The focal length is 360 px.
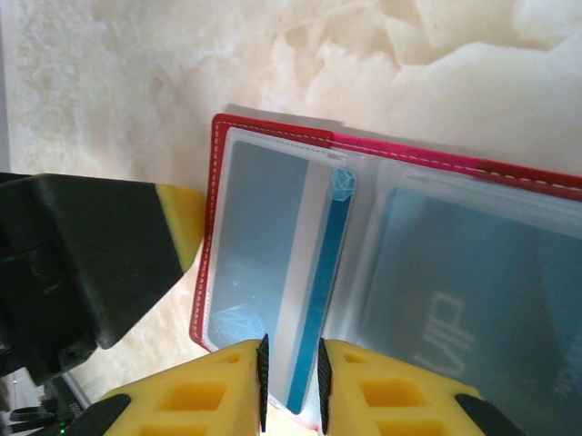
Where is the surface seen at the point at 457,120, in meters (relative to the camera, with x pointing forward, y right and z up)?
(0.089, 0.042, 0.026)

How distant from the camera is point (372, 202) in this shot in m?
0.10

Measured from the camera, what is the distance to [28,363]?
107mm

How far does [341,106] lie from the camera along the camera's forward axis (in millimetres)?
112

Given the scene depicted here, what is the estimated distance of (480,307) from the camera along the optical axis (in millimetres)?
86

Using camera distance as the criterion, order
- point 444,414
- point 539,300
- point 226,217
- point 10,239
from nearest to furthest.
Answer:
point 444,414 < point 539,300 < point 10,239 < point 226,217

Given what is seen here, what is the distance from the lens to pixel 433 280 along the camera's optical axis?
93mm

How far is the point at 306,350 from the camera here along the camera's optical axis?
0.413 feet

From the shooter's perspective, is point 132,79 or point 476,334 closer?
point 476,334

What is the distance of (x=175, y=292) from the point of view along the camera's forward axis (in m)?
0.19

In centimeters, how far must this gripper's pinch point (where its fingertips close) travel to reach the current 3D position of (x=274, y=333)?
4.5

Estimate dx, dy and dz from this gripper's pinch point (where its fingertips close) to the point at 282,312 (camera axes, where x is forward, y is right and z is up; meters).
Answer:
(0.039, -0.004, 0.002)

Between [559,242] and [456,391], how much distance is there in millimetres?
39

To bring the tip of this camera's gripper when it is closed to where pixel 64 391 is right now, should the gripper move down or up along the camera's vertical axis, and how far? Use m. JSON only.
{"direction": "down", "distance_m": 0.129}

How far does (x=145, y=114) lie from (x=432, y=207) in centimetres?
16.7

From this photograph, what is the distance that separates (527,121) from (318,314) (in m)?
0.08

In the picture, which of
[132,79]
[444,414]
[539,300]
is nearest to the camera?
[444,414]

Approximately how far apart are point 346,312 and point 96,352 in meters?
0.26

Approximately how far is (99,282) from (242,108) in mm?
82

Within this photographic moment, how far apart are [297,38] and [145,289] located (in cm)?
10.0

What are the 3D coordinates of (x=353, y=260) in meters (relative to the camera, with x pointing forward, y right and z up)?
(0.112, 0.019, -0.012)

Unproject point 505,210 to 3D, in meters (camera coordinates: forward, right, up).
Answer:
(0.081, 0.049, 0.003)

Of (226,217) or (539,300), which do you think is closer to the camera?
(539,300)

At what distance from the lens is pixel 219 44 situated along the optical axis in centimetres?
14.9

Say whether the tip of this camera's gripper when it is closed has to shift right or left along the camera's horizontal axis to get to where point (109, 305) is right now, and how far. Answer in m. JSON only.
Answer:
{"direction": "left", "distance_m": 0.059}

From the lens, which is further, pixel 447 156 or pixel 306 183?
pixel 306 183

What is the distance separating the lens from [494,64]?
8.3 cm
